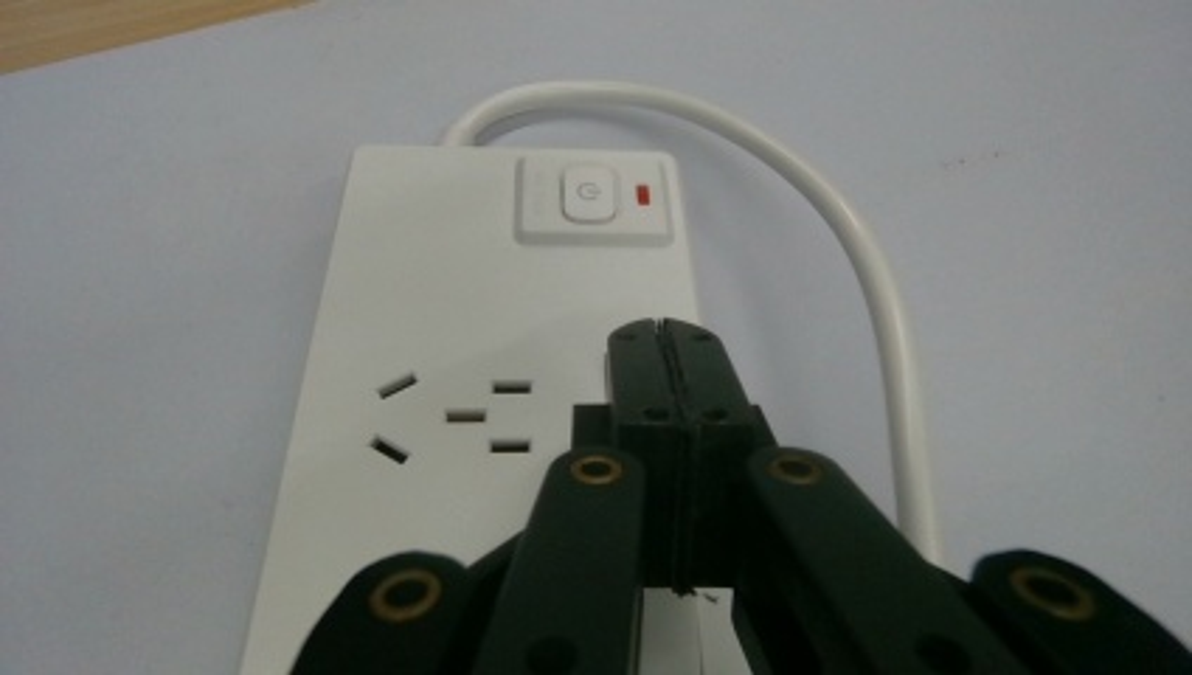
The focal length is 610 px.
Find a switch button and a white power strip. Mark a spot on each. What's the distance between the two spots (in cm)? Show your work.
Switch button: pixel (588, 178), depth ≈ 15.4 cm
White power strip: pixel (510, 248), depth ≈ 14.5 cm
Gap in the image plane ≈ 2.7 cm
Depth gap = 15.4 − 14.5 = 0.9 cm
Straight-line distance = √(gap in the image plane² + depth gap²) = √(2.7² + 0.9²) = 2.8 cm
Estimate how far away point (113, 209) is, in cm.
17.3
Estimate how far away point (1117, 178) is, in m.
0.21
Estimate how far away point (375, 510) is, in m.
0.11
